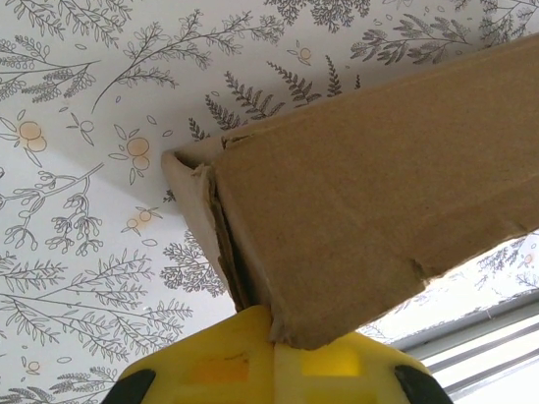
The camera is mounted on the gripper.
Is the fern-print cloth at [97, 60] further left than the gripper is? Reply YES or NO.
YES
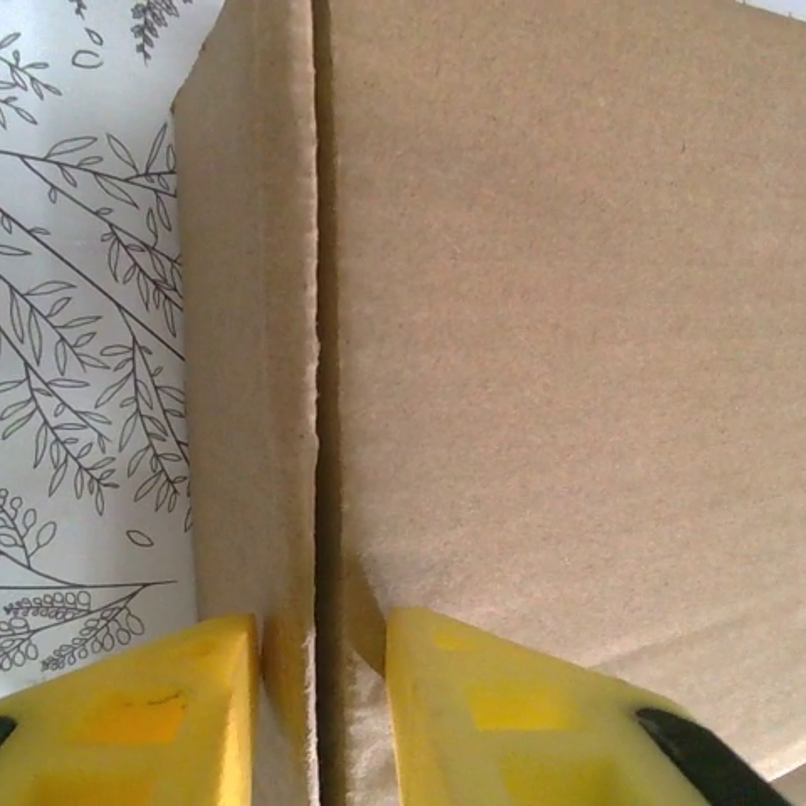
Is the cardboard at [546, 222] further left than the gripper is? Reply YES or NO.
NO
